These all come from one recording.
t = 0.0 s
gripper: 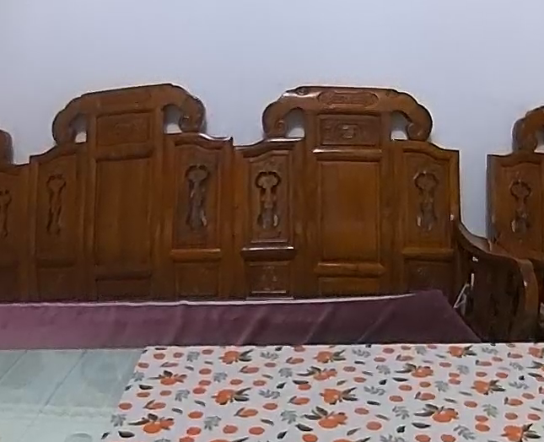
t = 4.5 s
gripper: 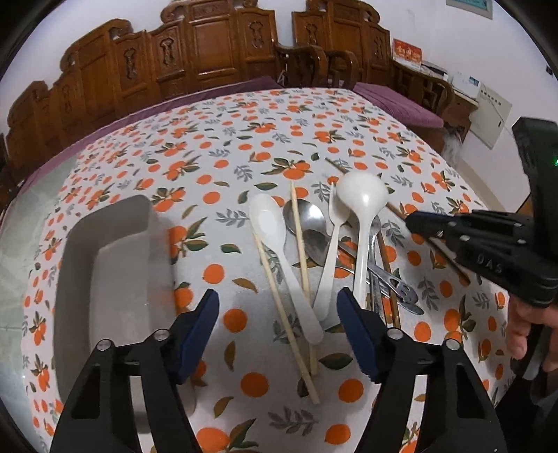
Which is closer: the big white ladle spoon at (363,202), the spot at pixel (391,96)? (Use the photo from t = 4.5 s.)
big white ladle spoon at (363,202)
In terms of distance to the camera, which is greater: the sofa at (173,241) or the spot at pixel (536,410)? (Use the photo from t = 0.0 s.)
sofa at (173,241)
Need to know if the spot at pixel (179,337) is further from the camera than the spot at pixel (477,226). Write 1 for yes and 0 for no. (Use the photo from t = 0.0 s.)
0
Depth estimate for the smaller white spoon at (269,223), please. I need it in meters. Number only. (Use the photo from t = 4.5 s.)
0.21
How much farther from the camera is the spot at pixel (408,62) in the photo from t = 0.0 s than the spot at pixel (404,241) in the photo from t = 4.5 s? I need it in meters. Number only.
1.37
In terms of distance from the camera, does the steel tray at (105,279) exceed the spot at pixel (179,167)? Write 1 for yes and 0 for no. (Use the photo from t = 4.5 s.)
0
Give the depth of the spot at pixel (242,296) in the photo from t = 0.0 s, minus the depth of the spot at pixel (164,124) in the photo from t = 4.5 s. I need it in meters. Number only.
1.17
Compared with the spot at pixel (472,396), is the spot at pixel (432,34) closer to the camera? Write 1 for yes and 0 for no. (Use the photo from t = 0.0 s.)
0
